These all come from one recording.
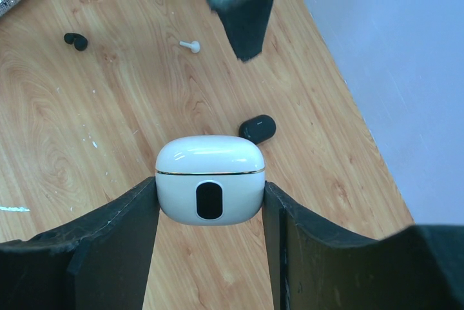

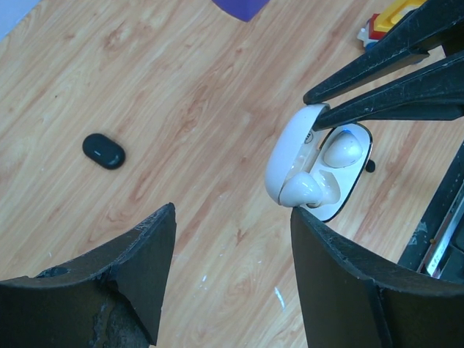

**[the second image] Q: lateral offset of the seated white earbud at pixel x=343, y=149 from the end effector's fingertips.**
51 millimetres to the right

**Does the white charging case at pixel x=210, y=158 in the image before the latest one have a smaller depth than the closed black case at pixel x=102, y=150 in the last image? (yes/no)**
Yes

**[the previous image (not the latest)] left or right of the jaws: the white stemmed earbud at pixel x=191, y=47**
Left

